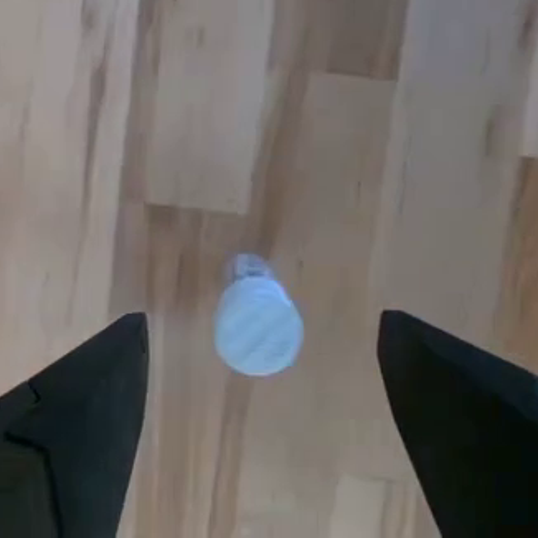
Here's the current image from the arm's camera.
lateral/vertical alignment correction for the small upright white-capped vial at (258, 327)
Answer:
0.4 cm to the left / 0.7 cm up.
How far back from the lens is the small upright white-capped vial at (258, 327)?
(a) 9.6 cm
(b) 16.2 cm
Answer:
a
